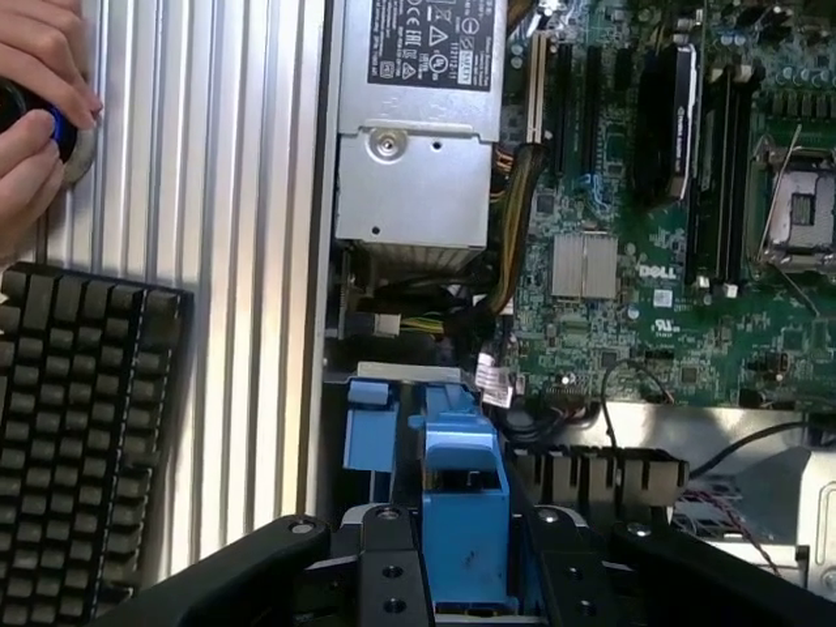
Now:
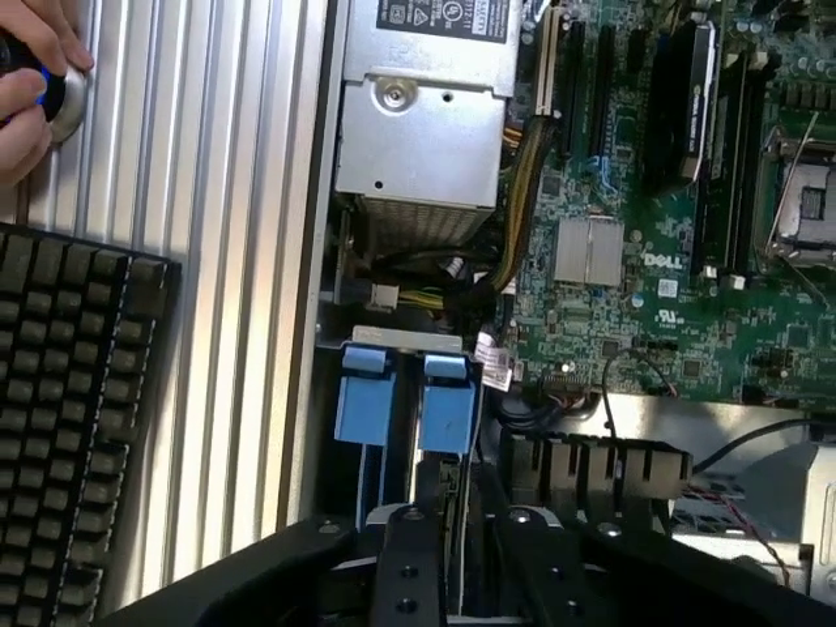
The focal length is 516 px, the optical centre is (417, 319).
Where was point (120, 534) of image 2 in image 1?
[148, 553]
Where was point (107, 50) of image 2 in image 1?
[114, 93]
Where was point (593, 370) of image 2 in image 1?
[593, 380]
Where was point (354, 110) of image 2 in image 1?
[350, 161]
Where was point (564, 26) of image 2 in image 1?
[552, 49]
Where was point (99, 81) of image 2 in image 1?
[108, 123]
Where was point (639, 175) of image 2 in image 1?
[630, 190]
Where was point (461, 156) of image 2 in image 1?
[452, 199]
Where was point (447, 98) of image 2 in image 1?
[436, 146]
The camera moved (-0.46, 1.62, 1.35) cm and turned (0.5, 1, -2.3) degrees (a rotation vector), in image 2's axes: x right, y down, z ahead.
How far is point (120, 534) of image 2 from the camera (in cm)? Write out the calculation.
Same point in image 1: (148, 553)
Lens distortion: small
Without the rotation = (148, 553) rotated by (-0.5, -1, 2.3) degrees = (126, 549)
Parallax in y = 549 - 534 = 15 px
Pixels from centre = 549 - 319 = 230 px
Depth = (focal length × move down - pixels from centre × move ahead) / parallax = (516 × 1.62 - 230 × 1.35) / 15 = (835.92 - 310.5) / 15 = 525.42 / 15 = 35.0 cm
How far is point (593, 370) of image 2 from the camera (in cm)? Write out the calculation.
Same point in image 1: (593, 380)
Lens distortion: small
Without the rotation = (593, 380) rotated by (-0.5, -1, 2.3) degrees = (581, 391)
Parallax in y = 391 - 370 = 21 px
Pixels from centre = 391 - 319 = 72 px
Depth = (focal length × move down - pixels from centre × move ahead) / parallax = (516 × 1.62 - 72 × 1.35) / 21 = (835.92 - 97.2) / 21 = 738.72 / 21 = 35.2 cm
